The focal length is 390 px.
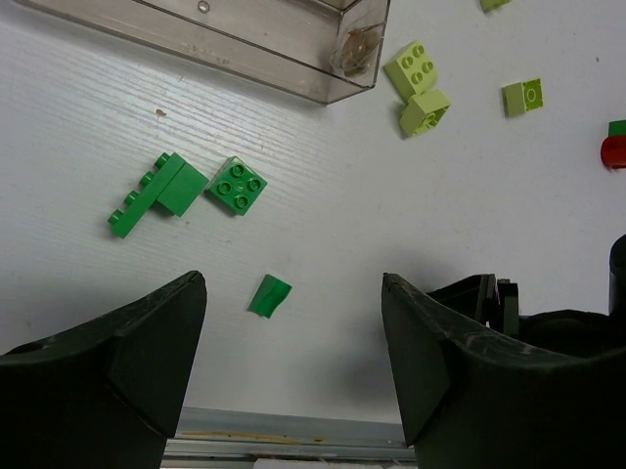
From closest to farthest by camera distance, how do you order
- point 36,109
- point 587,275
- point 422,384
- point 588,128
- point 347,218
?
point 422,384, point 36,109, point 347,218, point 588,128, point 587,275

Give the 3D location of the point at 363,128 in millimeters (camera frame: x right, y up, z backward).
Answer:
(51, 97, -340)

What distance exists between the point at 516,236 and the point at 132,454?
0.459m

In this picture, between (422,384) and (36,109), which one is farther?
(36,109)

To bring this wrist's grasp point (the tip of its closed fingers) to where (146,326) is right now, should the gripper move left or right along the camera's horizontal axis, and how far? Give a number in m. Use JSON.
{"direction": "left", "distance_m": 0.035}

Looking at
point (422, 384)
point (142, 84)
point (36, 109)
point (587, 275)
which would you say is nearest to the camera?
point (422, 384)

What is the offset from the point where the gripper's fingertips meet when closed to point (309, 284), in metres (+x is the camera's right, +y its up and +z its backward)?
(0.009, -0.024, -0.184)

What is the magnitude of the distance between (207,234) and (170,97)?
10.1cm

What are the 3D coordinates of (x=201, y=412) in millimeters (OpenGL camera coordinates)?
(-84, -140, -306)

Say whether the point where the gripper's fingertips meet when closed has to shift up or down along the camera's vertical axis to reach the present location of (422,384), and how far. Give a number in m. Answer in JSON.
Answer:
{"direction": "down", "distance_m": 0.020}

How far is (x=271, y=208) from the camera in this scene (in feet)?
1.020

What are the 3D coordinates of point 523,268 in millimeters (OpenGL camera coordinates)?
(261, -36, -456)

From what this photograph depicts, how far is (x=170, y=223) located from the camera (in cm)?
27.9

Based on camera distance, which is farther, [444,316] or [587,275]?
[587,275]

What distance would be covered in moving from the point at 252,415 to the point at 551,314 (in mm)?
251

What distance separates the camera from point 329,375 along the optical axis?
0.353m

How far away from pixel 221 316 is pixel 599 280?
52.7 centimetres

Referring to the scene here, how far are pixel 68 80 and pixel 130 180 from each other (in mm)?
71

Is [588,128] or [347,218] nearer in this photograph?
[347,218]

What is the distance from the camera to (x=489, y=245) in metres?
0.425

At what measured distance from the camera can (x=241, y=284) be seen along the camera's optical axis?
12.08 inches

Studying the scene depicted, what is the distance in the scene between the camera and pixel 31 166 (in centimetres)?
23.9

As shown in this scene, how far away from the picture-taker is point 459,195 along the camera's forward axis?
1.307ft

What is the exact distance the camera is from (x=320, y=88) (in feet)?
0.959

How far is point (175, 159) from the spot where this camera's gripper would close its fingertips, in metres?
0.141

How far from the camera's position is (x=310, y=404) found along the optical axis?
13.68 inches

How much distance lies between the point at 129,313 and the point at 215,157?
0.206m
